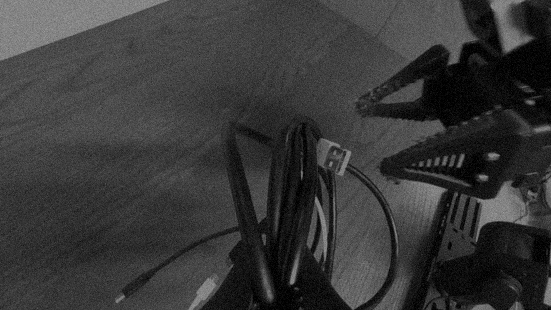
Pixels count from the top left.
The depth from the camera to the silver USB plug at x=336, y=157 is fourteen centimetres.
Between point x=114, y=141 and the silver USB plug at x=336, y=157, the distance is forty centimetres.
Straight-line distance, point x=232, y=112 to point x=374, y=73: forty-one centimetres.
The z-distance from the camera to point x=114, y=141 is forty-two centimetres.
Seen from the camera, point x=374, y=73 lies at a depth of seventy-one centimetres.
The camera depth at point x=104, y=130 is forty-three centimetres.
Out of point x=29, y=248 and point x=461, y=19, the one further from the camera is point x=461, y=19.
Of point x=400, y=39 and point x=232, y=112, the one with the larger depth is point x=400, y=39.
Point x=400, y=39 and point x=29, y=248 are eighty-nine centimetres apart.
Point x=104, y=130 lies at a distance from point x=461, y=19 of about eighty centimetres.
